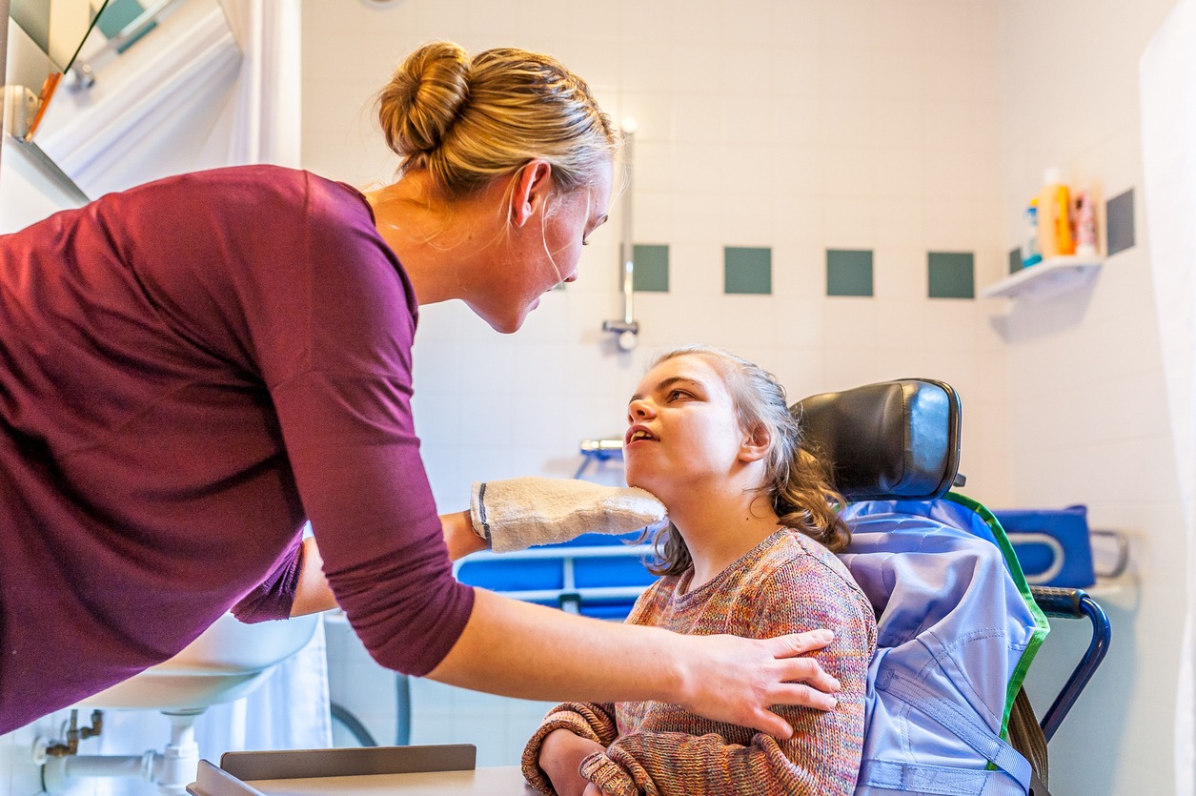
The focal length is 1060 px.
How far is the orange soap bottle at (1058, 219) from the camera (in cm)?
303.9
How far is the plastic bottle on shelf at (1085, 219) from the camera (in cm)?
296.3
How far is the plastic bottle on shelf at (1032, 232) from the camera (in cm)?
318.6
